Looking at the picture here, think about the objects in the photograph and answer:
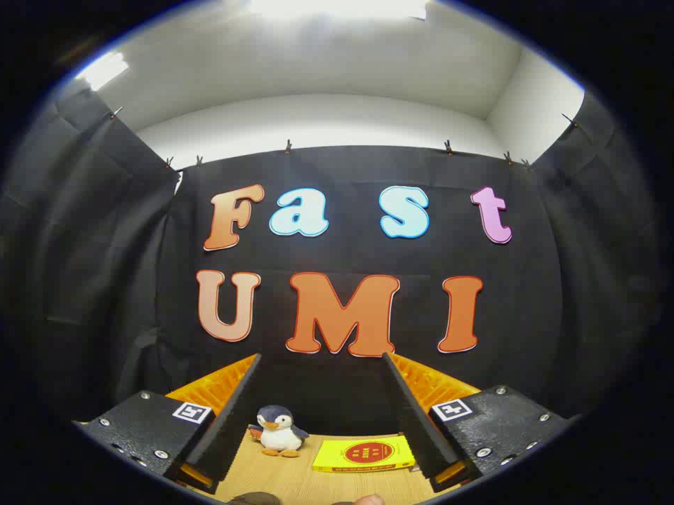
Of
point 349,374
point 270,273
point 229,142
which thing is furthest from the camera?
point 229,142

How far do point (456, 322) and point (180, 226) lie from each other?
4.420 ft

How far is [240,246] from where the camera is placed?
899mm

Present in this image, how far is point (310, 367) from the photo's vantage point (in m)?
0.713

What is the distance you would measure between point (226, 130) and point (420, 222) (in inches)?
65.92

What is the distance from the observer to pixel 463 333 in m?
0.685

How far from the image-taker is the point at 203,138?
143.4 centimetres

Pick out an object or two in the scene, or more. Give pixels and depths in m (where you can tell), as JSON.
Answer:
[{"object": "flat yellow box", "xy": [363, 454]}, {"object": "small plush penguin", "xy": [279, 431], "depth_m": 0.456}]

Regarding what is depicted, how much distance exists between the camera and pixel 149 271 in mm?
867

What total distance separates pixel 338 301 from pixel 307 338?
0.616 feet

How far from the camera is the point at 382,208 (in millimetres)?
859

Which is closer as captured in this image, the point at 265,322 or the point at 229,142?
the point at 265,322

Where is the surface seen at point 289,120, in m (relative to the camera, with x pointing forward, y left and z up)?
(1.440, 0.337, 1.141)

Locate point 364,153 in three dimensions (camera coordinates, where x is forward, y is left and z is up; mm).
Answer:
(959, -131, 516)

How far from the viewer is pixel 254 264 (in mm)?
865

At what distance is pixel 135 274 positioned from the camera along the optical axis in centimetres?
78.2

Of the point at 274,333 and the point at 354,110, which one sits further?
the point at 354,110

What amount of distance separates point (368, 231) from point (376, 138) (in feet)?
3.194
